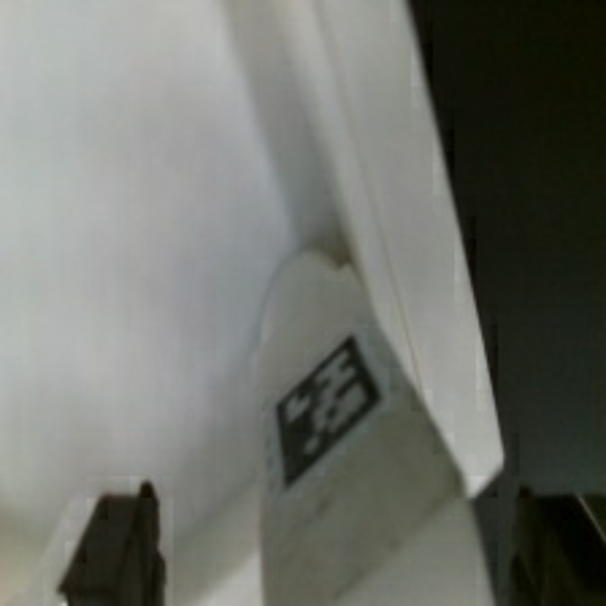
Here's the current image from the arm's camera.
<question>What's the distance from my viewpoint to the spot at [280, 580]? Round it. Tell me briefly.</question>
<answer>I'd say 0.07 metres.</answer>
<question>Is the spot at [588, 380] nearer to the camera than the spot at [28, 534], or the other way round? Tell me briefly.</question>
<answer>The spot at [28, 534], I think.</answer>
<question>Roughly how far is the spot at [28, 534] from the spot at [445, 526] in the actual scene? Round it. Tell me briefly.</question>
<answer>0.14 metres</answer>
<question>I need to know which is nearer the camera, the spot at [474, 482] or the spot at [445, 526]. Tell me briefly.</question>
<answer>The spot at [445, 526] is closer.</answer>
